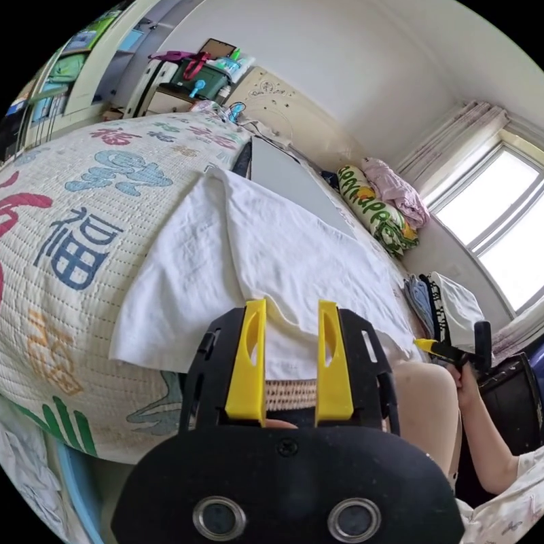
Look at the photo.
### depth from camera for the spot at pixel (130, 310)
Close to 19.8 centimetres.

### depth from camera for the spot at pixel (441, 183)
Close to 219.1 centimetres.

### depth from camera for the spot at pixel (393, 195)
Close to 203.5 centimetres.

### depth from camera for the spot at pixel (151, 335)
Close to 20.4 centimetres.

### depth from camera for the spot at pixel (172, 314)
Close to 22.9 centimetres.

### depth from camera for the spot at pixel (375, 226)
Close to 212.6 centimetres.

